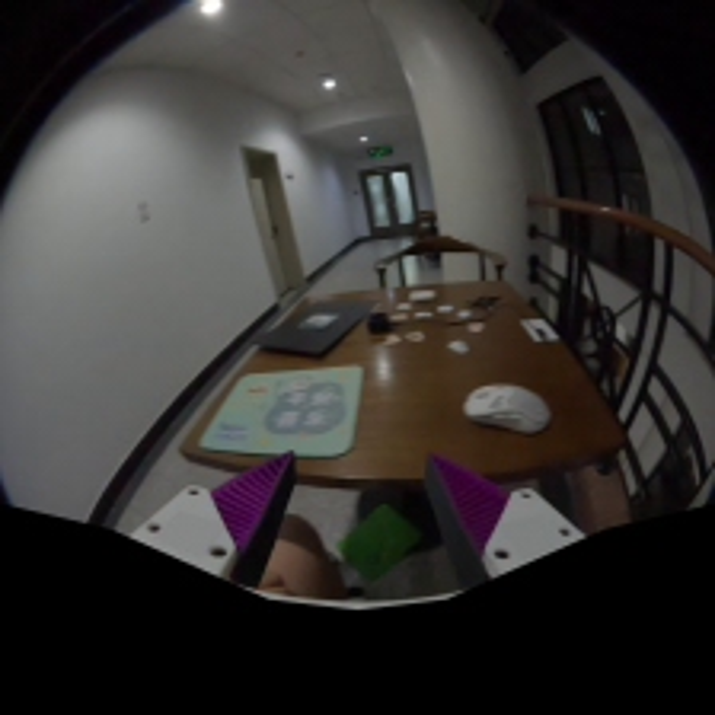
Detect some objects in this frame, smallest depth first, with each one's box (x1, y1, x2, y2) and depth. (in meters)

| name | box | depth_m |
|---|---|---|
| small white piece | [131, 485, 239, 578] | 0.068 |
| white computer mouse | [463, 386, 552, 434] | 0.313 |
| light green mouse pad | [201, 367, 364, 456] | 0.438 |
| white card | [523, 319, 559, 342] | 0.522 |
| black laptop | [255, 300, 377, 358] | 0.696 |
| green object | [338, 504, 421, 581] | 0.834 |
| wooden chair | [373, 236, 508, 287] | 1.447 |

